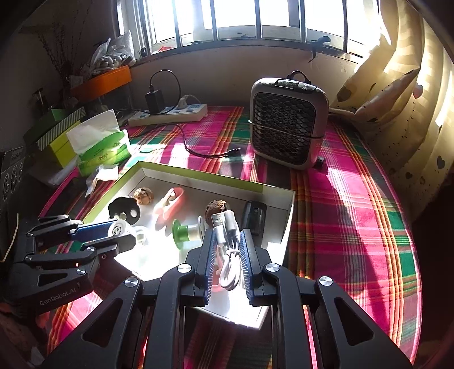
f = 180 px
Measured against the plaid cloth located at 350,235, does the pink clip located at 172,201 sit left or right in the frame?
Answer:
Left
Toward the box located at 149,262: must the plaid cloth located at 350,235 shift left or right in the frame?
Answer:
Left
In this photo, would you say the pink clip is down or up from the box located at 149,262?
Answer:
Up
